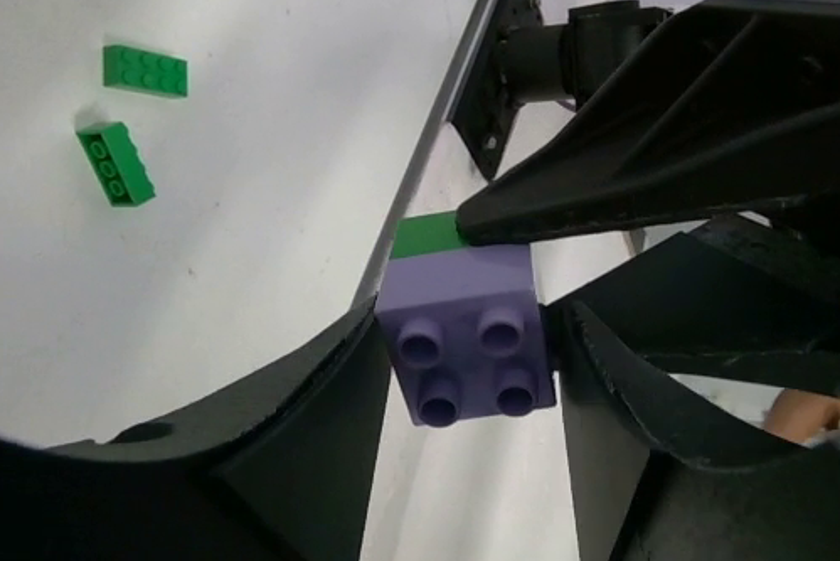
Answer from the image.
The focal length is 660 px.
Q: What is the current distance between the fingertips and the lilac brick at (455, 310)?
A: 2.1 centimetres
